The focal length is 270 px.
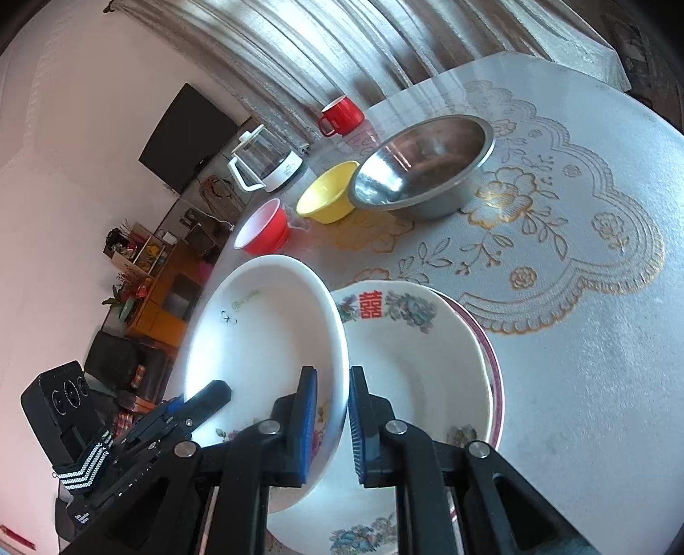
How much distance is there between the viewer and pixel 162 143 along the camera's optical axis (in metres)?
1.831

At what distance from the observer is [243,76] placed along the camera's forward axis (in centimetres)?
141.5

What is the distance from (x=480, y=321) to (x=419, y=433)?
129 mm

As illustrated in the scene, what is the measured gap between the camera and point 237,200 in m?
2.302

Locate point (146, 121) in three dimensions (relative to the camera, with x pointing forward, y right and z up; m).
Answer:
(1.671, -1.693, 1.447)

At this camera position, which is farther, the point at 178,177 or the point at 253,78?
the point at 178,177

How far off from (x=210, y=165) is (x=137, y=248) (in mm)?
1593

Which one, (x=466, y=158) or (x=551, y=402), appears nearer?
(x=551, y=402)

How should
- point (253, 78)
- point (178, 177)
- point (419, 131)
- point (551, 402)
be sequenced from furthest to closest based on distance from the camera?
point (178, 177) → point (253, 78) → point (419, 131) → point (551, 402)

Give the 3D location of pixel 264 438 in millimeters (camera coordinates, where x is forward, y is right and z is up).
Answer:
(69, -23, -48)

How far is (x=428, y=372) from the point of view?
0.514 feet

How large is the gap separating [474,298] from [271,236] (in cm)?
33.4

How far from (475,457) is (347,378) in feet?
0.187

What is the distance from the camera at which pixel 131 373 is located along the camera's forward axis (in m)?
2.010

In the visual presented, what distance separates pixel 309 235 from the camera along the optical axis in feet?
1.370

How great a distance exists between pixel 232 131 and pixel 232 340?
2195 millimetres

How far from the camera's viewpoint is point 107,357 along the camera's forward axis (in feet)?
6.319

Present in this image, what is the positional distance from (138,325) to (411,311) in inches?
112.14

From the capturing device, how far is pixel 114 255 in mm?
2355

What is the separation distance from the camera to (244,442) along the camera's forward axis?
65mm

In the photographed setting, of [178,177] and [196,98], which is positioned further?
[178,177]

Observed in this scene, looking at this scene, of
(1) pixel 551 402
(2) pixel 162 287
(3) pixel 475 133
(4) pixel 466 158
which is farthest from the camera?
(2) pixel 162 287

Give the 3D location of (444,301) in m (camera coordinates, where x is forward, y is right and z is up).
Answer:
(0.156, 0.062, -0.014)
